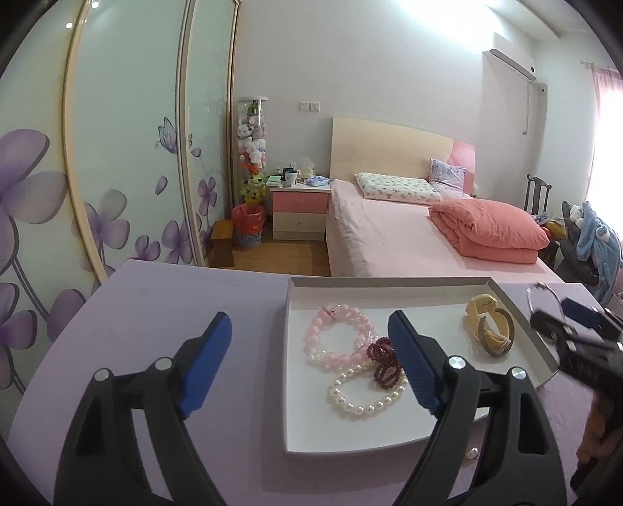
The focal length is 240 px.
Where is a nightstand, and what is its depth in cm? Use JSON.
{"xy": [299, 208], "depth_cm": 184.4}
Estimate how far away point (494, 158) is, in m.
1.89
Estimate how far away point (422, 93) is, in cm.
163.6
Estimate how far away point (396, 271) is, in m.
0.92
